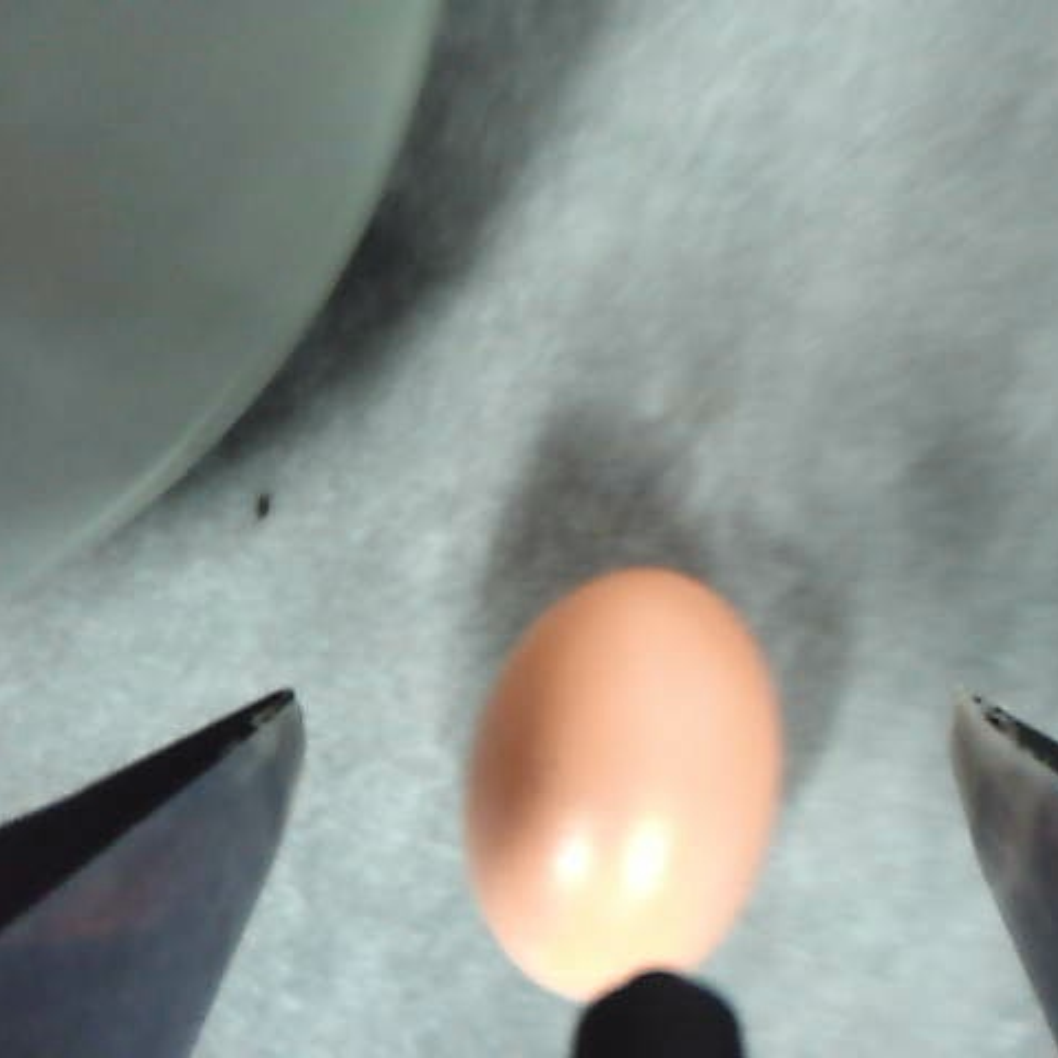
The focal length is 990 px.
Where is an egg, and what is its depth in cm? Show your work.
Position in the image: (624, 754)
Edge pixels: (623, 569), (623, 979)
Size in the image = 979 − 569 = 410 px
Physical size ≈ 5.3 cm
Distance = focal length × physical size / size in the image = 990 × 5.3 / 410 = 12.8 cm
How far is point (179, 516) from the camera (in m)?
0.171
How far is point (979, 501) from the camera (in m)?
0.154
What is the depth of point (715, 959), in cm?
16.0
